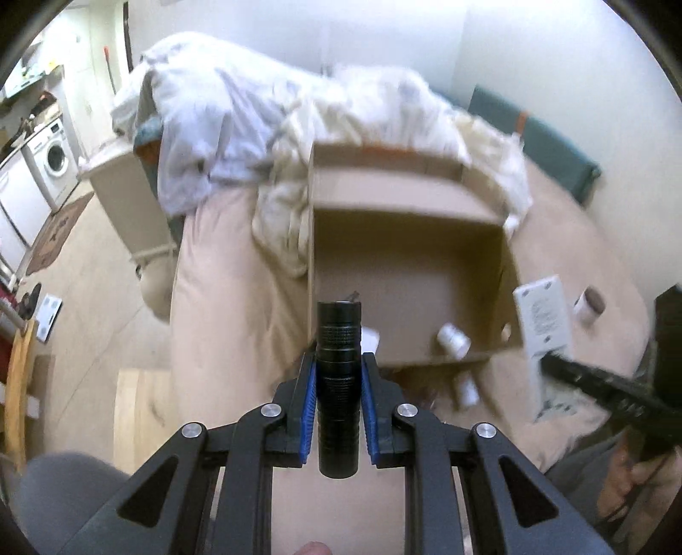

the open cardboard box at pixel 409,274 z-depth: 15.8 in.
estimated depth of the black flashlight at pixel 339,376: 4.1 in.
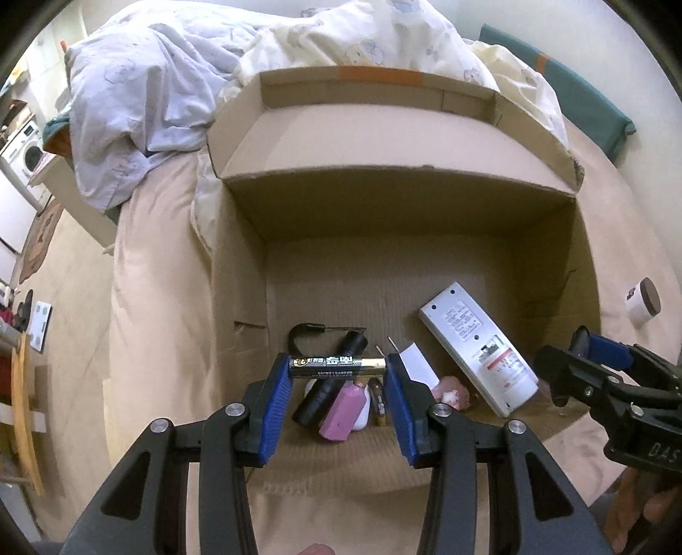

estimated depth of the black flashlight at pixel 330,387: 7.3 in.
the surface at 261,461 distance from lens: 2.4 in.
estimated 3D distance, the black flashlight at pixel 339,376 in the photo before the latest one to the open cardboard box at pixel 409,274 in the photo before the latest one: 12.7 in.
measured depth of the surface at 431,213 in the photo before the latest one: 12.6 in.
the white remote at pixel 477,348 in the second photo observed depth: 7.4 in.
